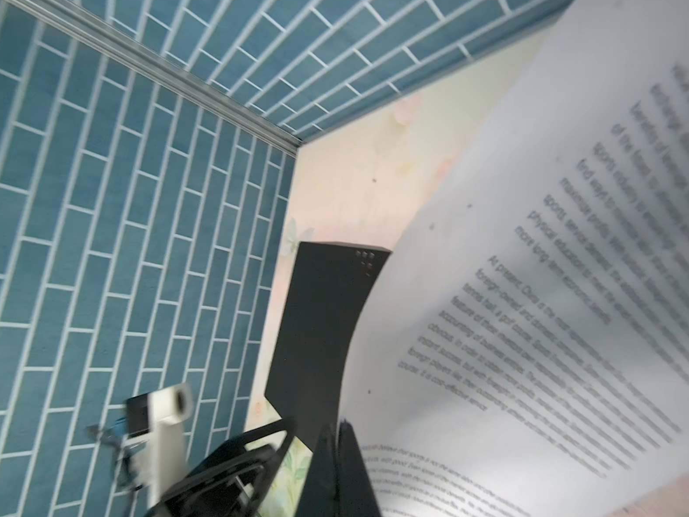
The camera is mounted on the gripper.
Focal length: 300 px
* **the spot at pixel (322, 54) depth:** 0.474 m.
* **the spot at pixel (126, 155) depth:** 0.521 m.
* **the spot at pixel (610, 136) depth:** 0.081 m.
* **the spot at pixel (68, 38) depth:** 0.468 m.
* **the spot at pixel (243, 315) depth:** 0.682 m.
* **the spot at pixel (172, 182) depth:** 0.574 m.
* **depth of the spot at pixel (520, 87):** 0.085 m.
